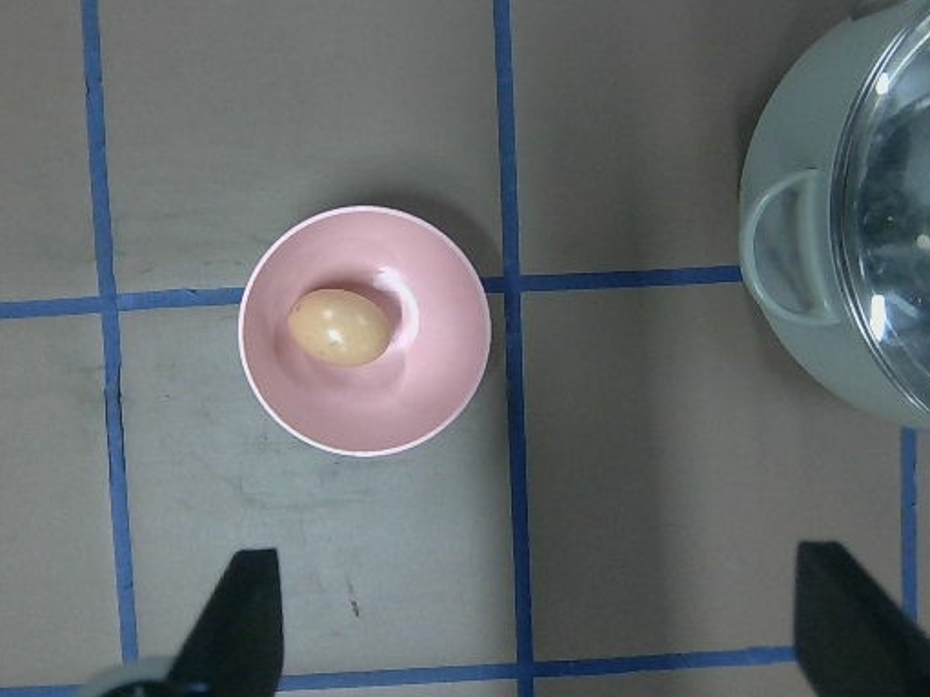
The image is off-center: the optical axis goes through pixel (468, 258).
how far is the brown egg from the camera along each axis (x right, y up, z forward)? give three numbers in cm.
(-7.1, -3.9, 47.1)
